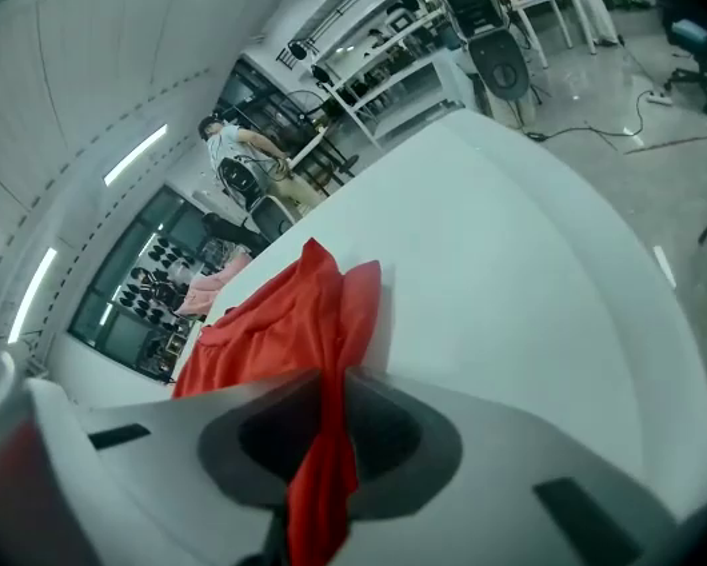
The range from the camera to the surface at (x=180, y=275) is 286.6 cm.
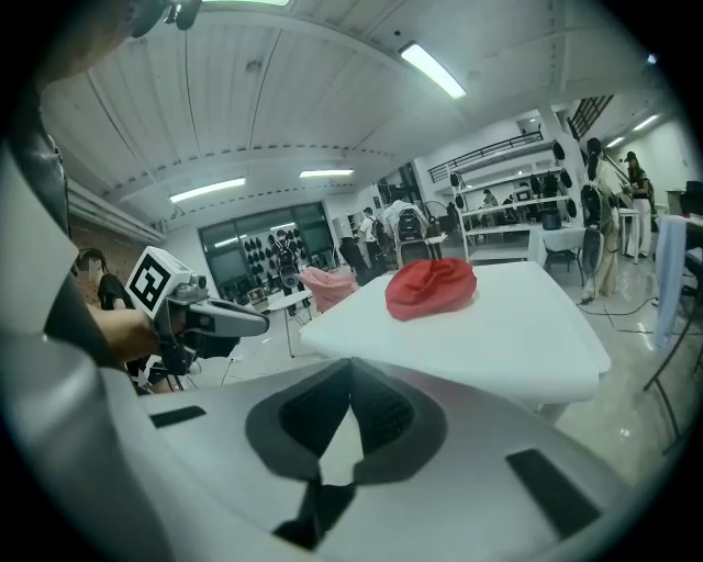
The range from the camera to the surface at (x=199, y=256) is 310.5 cm.
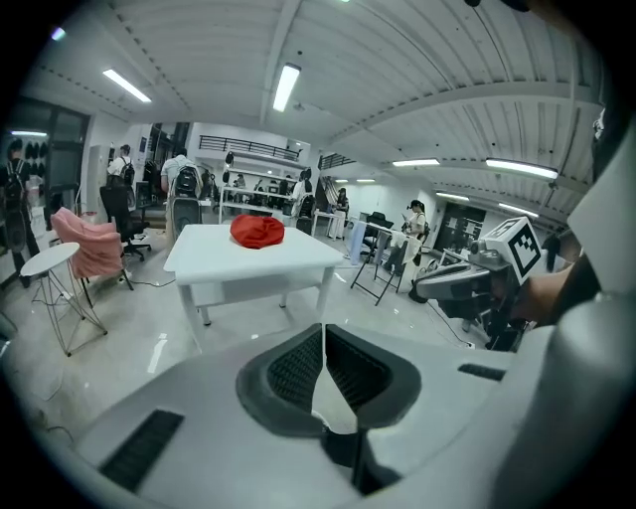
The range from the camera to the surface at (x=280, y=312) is 132.9 cm.
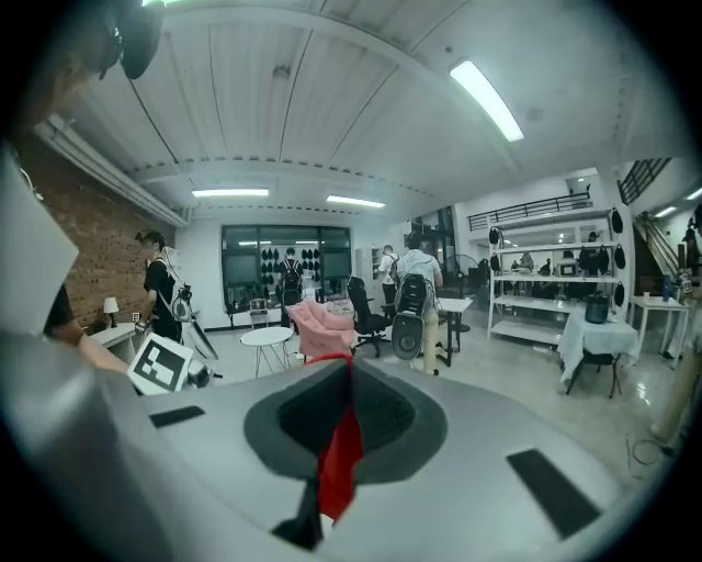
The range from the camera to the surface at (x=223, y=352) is 223.7 cm.
